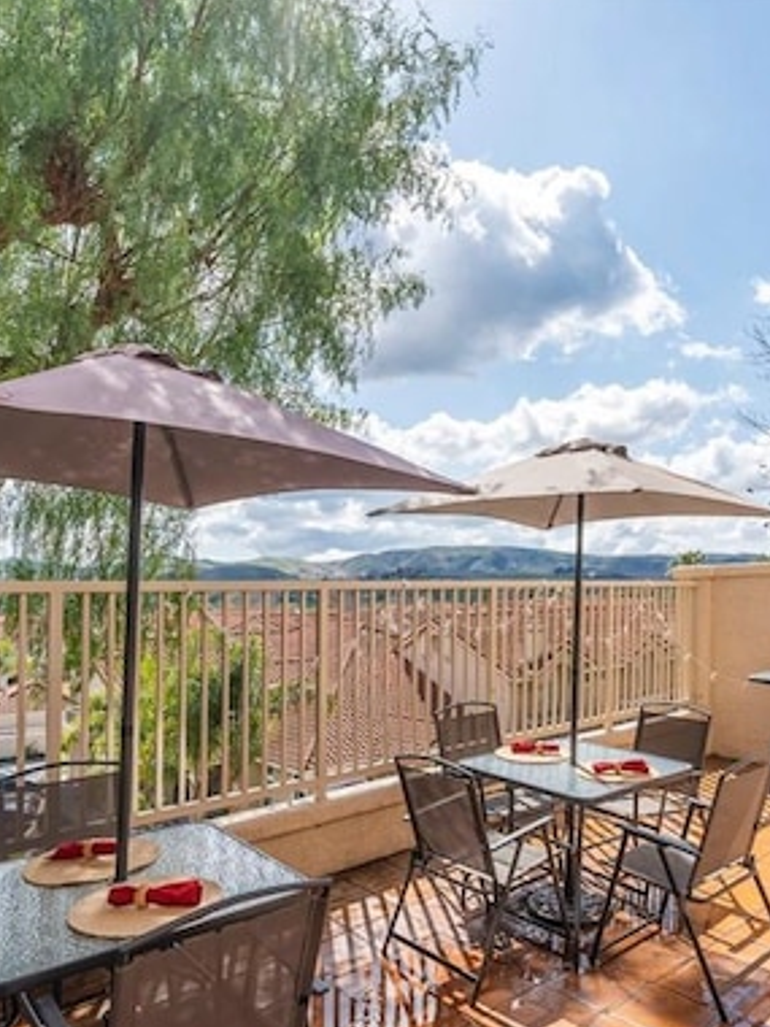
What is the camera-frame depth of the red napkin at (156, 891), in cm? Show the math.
Edge pixels: (107, 897), (205, 891)
Real size across the view: about 26.7 cm
Size in pixels = sqrt((205 - 107)^2 + (897 - 891)^2) = 98 px
Focal length: about 770 px
Depth = focal length * real size / size in pixels = 770 * 26.7 / 98 = 209.8 cm
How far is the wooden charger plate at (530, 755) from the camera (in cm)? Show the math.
Edge pixels: (493, 754), (566, 757)
Real size across the view: about 37.7 cm
Size in pixels = sqrt((566 - 493)^2 + (757 - 754)^2) = 73 px
Depth = focal length * real size / size in pixels = 770 * 37.7 / 73 = 397.7 cm
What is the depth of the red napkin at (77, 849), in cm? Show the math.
Edge pixels: (46, 855), (118, 846)
Real size across the view: about 23.4 cm
Size in pixels = sqrt((118 - 46)^2 + (855 - 846)^2) = 73 px
Depth = focal length * real size / size in pixels = 770 * 23.4 / 73 = 246.8 cm
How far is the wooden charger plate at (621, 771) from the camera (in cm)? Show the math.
Edge pixels: (583, 771), (649, 767)
Real size across the view: about 30.5 cm
Size in pixels = sqrt((649 - 583)^2 + (771 - 767)^2) = 66 px
Depth = focal length * real size / size in pixels = 770 * 30.5 / 66 = 355.8 cm
